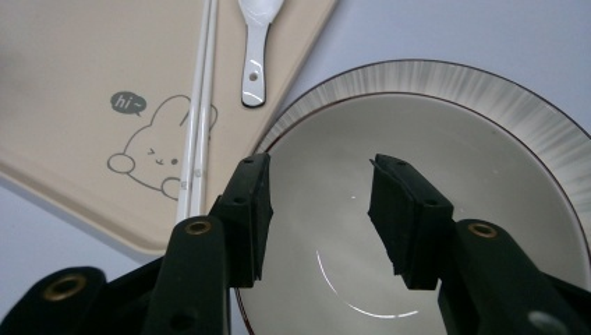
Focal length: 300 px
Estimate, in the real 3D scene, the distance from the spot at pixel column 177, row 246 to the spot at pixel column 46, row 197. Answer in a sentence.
From the spot at pixel column 177, row 246 to the spot at pixel column 46, row 197 it is 0.195 meters.
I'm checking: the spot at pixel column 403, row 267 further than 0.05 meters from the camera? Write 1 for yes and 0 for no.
1
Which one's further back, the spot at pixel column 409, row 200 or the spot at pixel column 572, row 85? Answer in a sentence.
For the spot at pixel column 409, row 200 versus the spot at pixel column 572, row 85, the deeper object is the spot at pixel column 572, row 85.
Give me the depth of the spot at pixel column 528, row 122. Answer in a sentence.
The spot at pixel column 528, row 122 lies at roughly 0.164 meters from the camera.
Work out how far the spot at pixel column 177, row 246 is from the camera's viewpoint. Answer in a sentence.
From the viewpoint of this photo, the spot at pixel column 177, row 246 is 0.064 meters away.
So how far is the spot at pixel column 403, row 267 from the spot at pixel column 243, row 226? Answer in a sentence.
The segment joining the spot at pixel column 403, row 267 and the spot at pixel column 243, row 226 has a length of 0.043 meters.
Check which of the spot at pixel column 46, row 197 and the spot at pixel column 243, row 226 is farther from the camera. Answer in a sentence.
Seen from the camera, of the spot at pixel column 46, row 197 and the spot at pixel column 243, row 226 the further one is the spot at pixel column 46, row 197.
